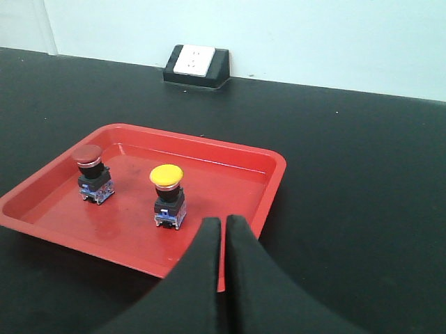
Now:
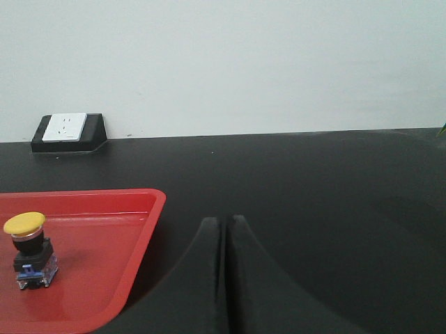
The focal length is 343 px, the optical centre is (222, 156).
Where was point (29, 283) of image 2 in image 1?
[163, 223]
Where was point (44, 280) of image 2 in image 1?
[175, 224]
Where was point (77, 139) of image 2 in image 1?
[204, 75]
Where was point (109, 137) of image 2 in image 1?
[231, 74]
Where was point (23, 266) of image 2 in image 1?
[161, 210]
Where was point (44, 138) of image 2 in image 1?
[175, 69]
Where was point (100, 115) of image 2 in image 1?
[227, 51]
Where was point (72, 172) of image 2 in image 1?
[198, 111]
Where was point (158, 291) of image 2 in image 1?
on the gripper
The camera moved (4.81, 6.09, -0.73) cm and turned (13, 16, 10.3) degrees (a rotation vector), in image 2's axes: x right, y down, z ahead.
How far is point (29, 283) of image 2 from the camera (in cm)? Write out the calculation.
In image 1: (163, 223)
Lens distortion: small
Without the rotation = (163, 223) rotated by (-13, -16, -10.3) degrees = (71, 341)
Parallax in y = 341 − 283 = 58 px
Pixels from centre = 341 − 156 = 185 px
Depth = (focal length × move down − pixels from centre × move ahead) ÷ parallax = (343 × 6.09 − 185 × (-0.73)) ÷ 58 = (2088.87 − (-135.05)) ÷ 58 = 2223.92 ÷ 58 = 38.3 cm
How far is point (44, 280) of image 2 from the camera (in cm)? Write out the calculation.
In image 1: (175, 224)
Lens distortion: small
Without the rotation = (175, 224) rotated by (-13, -16, -10.3) degrees = (86, 338)
Parallax in y = 338 − 280 = 58 px
Pixels from centre = 338 − 156 = 182 px
Depth = (focal length × move down − pixels from centre × move ahead) ÷ parallax = (343 × 6.09 − 182 × (-0.73)) ÷ 58 = (2088.87 − (-132.86)) ÷ 58 = 2221.73 ÷ 58 = 38.3 cm
